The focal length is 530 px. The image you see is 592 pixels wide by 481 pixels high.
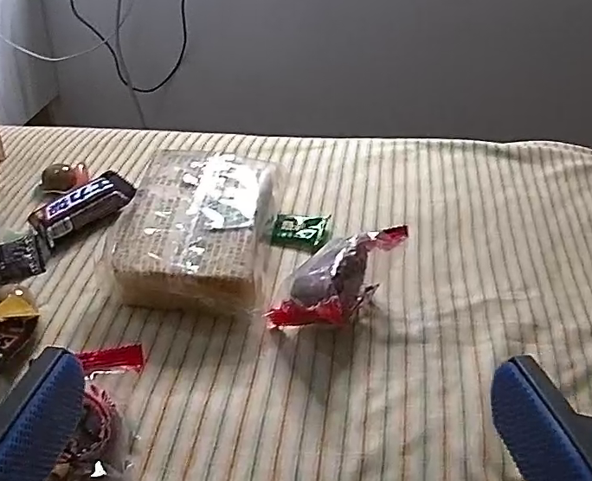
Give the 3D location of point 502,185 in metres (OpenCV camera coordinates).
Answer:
(0.152, -0.039, 0.371)

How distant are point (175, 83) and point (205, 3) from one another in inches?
5.48

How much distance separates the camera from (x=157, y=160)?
0.324 m

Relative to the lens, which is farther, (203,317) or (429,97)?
(429,97)

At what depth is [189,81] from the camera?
76.3cm

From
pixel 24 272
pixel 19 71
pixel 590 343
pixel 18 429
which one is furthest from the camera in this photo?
pixel 19 71

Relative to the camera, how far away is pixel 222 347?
0.890ft

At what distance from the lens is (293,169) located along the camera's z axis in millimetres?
392

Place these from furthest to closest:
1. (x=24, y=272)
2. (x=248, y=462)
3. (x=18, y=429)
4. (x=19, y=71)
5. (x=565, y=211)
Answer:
(x=19, y=71) → (x=565, y=211) → (x=24, y=272) → (x=248, y=462) → (x=18, y=429)

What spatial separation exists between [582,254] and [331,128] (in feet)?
1.678

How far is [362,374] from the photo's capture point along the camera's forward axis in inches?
10.00

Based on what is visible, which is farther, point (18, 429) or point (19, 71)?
point (19, 71)

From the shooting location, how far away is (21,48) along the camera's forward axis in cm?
69.6

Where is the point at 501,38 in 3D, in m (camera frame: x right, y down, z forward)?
(0.280, -0.269, 0.646)

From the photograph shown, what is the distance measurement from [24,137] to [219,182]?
0.822ft

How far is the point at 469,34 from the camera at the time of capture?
2.135 feet

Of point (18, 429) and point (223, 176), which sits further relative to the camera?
point (223, 176)

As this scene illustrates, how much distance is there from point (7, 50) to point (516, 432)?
2.635ft

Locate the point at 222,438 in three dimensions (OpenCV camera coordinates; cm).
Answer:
(-3.2, 8.9, 22.6)

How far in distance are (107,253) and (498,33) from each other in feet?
1.951

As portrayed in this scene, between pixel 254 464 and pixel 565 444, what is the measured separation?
16.4 centimetres

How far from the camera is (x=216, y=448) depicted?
0.222m

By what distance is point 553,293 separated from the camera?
289 mm
